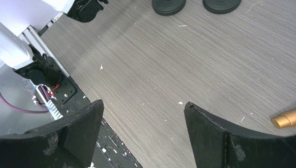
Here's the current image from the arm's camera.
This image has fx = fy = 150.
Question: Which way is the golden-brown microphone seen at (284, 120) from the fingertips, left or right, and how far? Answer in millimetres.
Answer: right: 302

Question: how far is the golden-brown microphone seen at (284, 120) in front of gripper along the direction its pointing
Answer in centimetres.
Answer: 6.8

